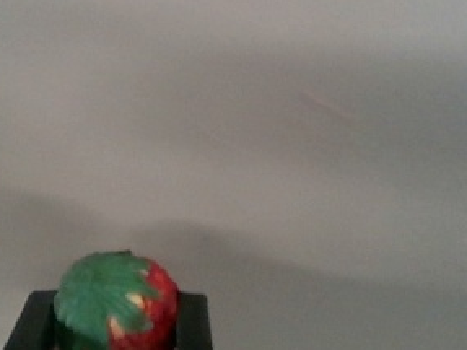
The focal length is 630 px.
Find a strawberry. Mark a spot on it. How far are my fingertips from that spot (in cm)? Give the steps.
Where the fingertips would meet: pixel (120, 331), depth ≈ 16.4 cm
Strawberry: pixel (116, 301), depth ≈ 13.9 cm
Forward = object depth − fingertip depth = 13.9 − 16.4 = -2.5 cm
Right of the fingertips ≈ 0.1 cm
Down from the fingertips ≈ -1.5 cm
Total distance = √(forward² + right² + down²) = √((-2.5)² + 0.1² + (-1.5)²) = 2.9 cm
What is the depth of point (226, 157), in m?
0.20
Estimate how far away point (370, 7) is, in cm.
18.1
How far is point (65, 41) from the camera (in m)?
0.19
